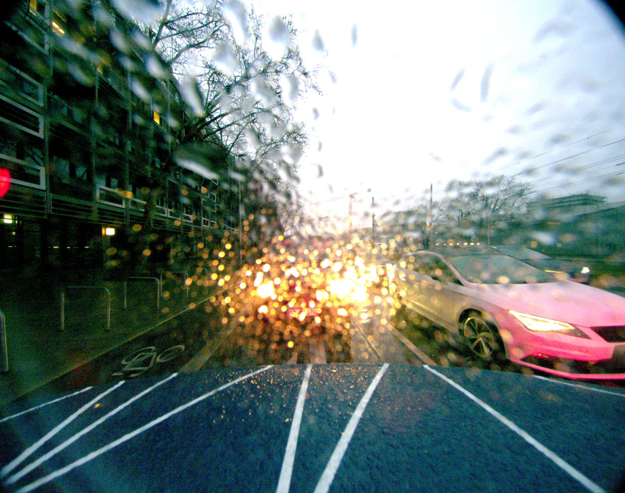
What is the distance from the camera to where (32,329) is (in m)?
4.74

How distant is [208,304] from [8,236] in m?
17.9

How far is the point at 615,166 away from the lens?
14.5 metres

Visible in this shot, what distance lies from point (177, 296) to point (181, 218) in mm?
18215

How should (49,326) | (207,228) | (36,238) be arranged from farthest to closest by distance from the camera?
(207,228) → (36,238) → (49,326)

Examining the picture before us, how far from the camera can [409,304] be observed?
473 cm

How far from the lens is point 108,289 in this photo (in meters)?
9.26

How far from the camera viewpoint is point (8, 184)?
378 inches

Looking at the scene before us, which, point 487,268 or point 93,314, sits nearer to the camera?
point 487,268

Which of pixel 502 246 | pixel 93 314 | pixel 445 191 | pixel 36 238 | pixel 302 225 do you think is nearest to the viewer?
pixel 93 314

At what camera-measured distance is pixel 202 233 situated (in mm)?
28476

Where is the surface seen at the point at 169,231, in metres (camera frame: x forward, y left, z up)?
(22.96, 14.64, 1.47)

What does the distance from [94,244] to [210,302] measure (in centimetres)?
1978

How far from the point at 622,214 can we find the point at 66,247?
5975 cm

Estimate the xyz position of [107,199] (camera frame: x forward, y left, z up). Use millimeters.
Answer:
(15735, 14386, 3285)

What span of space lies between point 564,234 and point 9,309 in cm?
5796

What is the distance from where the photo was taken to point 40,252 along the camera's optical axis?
14549mm

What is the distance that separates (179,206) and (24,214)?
54.4 feet

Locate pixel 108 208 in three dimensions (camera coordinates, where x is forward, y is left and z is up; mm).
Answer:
(14579, 13231, 2427)

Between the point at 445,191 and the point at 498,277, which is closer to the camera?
the point at 498,277

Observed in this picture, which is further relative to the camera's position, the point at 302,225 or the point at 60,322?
the point at 302,225

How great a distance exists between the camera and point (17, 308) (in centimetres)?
632

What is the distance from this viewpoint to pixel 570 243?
35.8m
